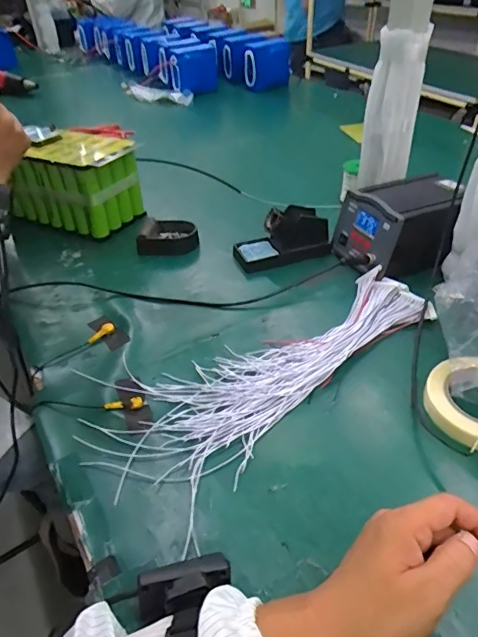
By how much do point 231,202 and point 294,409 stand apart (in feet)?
1.88

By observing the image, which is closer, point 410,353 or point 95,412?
point 95,412

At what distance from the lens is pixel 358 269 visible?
700 mm

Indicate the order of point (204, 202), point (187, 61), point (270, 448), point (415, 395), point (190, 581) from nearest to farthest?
point (190, 581), point (270, 448), point (415, 395), point (204, 202), point (187, 61)

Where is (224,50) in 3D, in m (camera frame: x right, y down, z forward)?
(-0.053, -0.977, 1.734)

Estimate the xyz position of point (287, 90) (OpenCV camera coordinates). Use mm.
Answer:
(175, -814, 1695)

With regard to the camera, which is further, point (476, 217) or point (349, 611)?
point (476, 217)

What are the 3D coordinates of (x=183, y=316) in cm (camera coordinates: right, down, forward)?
(-7.7, -0.3, 66.2)

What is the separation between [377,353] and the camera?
594mm

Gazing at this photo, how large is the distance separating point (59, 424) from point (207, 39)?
1.69m

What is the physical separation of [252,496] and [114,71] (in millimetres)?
2083

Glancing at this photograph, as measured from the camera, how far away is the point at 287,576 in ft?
1.29

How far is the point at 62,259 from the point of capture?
0.80m

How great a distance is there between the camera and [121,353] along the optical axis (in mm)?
609

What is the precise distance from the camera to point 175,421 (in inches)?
20.17

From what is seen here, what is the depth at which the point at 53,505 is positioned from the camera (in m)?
0.77

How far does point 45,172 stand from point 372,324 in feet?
1.94

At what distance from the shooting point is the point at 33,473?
713 mm

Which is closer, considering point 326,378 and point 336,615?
point 336,615

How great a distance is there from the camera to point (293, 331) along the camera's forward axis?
62.7cm

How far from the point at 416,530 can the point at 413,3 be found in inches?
25.59

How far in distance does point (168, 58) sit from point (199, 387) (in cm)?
141.5

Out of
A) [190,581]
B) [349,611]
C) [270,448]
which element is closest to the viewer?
[349,611]
